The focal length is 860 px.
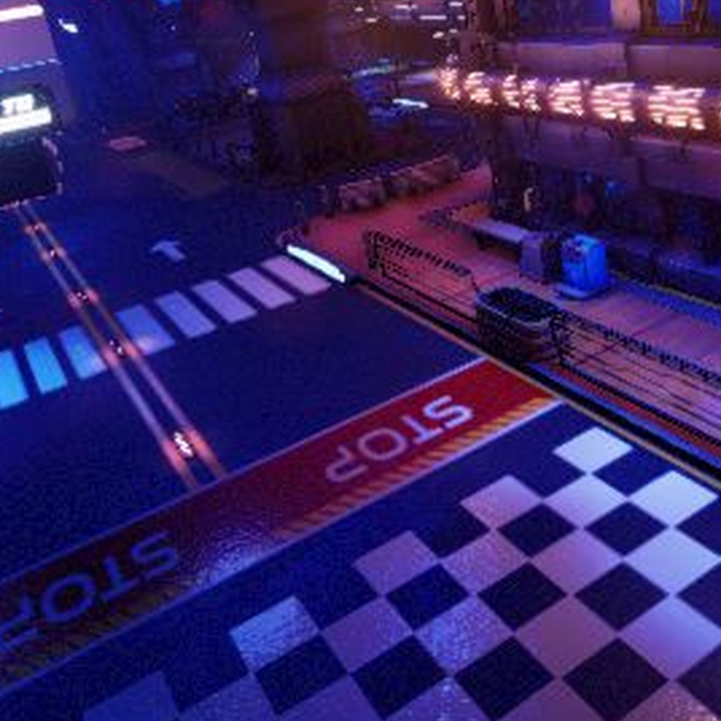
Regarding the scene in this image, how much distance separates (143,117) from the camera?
191 ft

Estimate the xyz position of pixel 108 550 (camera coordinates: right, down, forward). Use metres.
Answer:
(-3.75, 2.80, 15.13)

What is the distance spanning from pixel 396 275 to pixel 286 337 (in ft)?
11.3

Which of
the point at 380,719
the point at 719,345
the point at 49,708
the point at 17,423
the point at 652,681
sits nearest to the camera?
the point at 652,681

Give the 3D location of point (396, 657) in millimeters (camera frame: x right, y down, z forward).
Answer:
(567, 3543, 11368)

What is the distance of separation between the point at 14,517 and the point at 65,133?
49.7 metres

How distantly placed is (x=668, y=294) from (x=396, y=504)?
25.9 feet

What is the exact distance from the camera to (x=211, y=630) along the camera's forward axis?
1277 cm

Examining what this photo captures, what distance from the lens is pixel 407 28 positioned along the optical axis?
198 feet

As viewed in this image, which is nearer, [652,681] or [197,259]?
[652,681]

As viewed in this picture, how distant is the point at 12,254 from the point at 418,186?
15.2 metres

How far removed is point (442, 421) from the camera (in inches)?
630

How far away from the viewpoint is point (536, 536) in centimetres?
1256

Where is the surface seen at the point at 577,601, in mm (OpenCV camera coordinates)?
(2838, 3005, 11272)

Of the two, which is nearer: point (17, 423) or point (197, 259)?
point (17, 423)

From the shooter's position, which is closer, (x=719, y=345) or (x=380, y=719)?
(x=380, y=719)

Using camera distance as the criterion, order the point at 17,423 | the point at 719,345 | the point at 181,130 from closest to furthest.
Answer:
the point at 719,345
the point at 17,423
the point at 181,130

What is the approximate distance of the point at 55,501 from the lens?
16.9m

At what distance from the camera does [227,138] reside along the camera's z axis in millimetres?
46550

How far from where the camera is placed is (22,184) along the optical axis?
12.1 m

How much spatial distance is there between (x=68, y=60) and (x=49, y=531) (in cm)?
5174

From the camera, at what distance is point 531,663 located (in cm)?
1065

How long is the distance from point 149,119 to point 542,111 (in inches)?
1757
